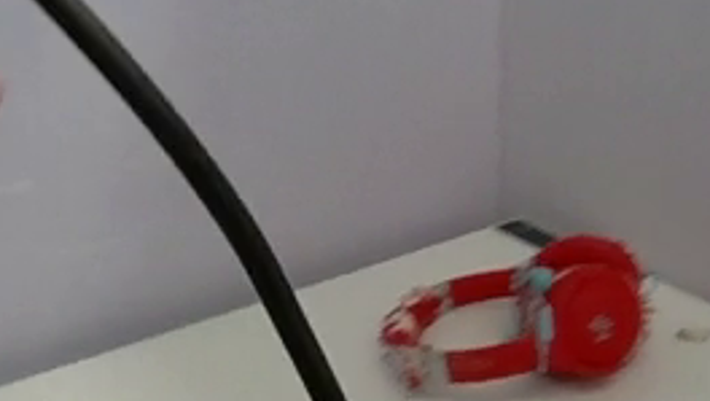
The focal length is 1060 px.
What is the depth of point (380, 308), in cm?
87.3
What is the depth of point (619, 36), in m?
0.868
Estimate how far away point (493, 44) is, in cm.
98.0
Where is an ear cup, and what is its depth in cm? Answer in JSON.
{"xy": [595, 305], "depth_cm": 74.1}
